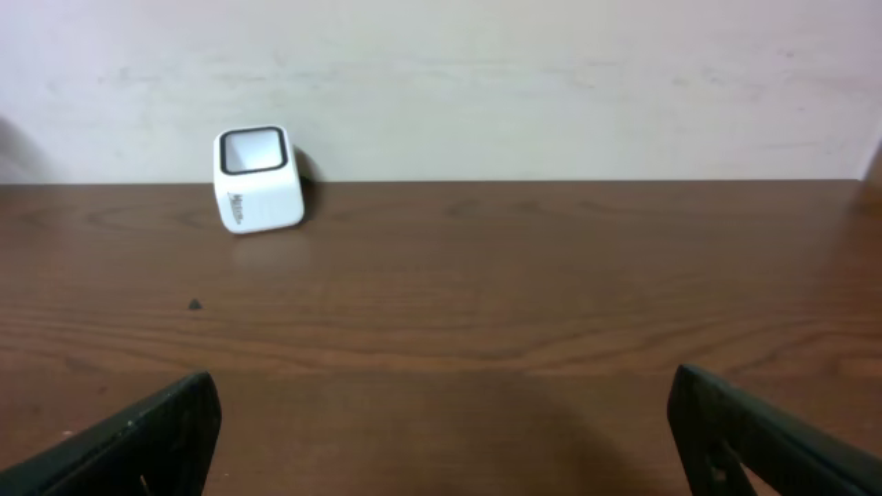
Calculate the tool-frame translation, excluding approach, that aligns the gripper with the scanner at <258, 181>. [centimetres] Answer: 19.0 centimetres left and 6.1 centimetres down
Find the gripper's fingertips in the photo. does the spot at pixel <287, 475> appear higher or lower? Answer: lower
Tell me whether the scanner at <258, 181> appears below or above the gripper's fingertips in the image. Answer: above
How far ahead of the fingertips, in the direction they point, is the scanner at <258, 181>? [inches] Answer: 15.0 inches
